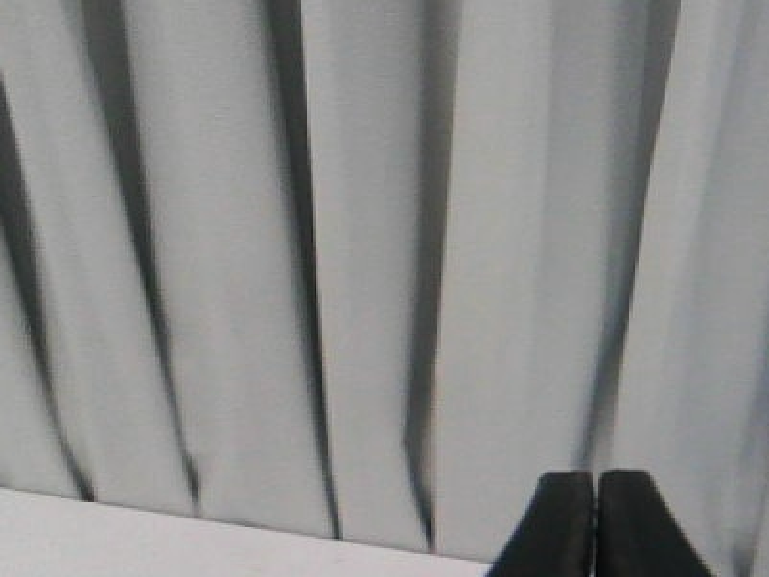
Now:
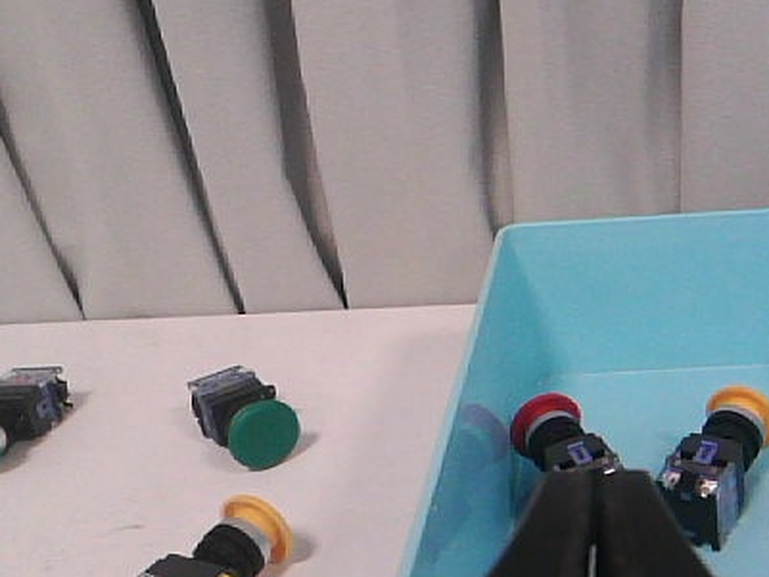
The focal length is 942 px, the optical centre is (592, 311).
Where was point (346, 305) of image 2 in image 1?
[433, 551]
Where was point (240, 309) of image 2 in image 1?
[337, 535]
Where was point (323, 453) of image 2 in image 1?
out of view
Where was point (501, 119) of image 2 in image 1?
[606, 428]
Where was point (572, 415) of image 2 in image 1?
out of view
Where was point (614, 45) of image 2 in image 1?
[722, 392]
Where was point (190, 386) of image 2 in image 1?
out of view
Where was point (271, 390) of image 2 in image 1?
out of view
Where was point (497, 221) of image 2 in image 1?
hidden
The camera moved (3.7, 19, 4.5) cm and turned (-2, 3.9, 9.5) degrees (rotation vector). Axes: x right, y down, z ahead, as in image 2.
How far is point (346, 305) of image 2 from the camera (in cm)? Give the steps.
Same point in image 1: (433, 551)
Lens distortion: small
With the camera's turn undone = (433, 551) rotated by (2, -3.9, -9.5) degrees = (408, 547)
Disparity in y = 547 - 305 = 242 px
Pixels from centre = 547 - 311 = 236 px
Depth = (focal length · move down - pixels from centre · move ahead) / disparity = (942 · 19 - 236 · 4.5) / 242 = (17898 - 1062) / 242 = 16836 / 242 = 69.6 cm
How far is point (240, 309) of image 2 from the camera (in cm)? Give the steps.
Same point in image 1: (337, 535)
Lens distortion: small
With the camera's turn undone = (337, 535) rotated by (2, -3.9, -9.5) degrees = (308, 549)
Disparity in y = 549 - 309 = 240 px
Pixels from centre = 549 - 311 = 238 px
Depth = (focal length · move down - pixels from centre · move ahead) / disparity = (942 · 19 - 238 · 4.5) / 240 = (17898 - 1071) / 240 = 16827 / 240 = 70.1 cm
